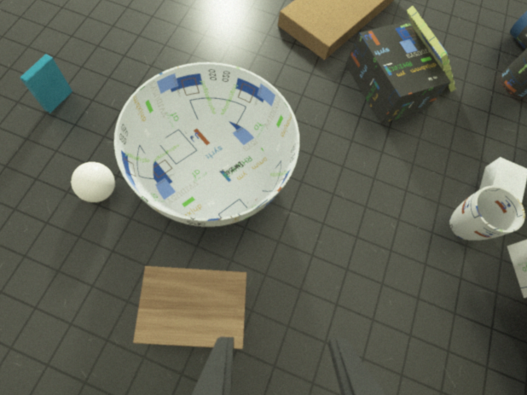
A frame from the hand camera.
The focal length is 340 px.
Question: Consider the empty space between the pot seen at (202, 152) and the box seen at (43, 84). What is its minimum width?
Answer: 11.8 cm

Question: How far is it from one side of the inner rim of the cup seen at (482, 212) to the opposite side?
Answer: 4.7 cm

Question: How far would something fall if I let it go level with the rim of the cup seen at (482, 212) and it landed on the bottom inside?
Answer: 5.2 cm

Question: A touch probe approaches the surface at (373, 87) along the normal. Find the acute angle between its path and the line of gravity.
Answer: 90°

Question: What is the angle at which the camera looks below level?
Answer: 66°

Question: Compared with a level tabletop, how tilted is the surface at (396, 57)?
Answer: 0°

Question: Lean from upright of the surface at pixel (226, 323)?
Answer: 90°

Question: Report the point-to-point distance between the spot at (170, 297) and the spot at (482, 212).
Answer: 35.8 cm

